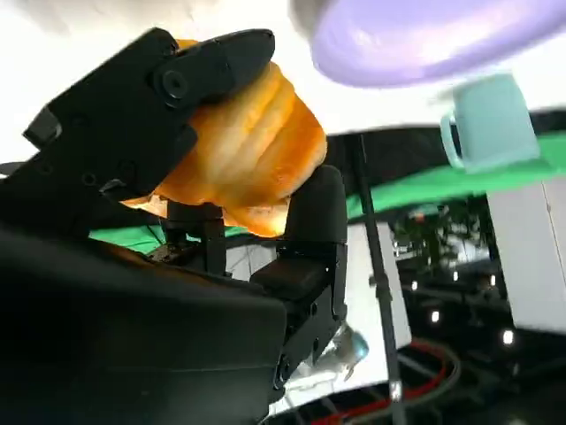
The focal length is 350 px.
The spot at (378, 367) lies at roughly 218 centimetres from the camera.
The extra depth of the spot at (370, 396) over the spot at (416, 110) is 280 centimetres.
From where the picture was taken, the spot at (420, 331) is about 440 centimetres away.
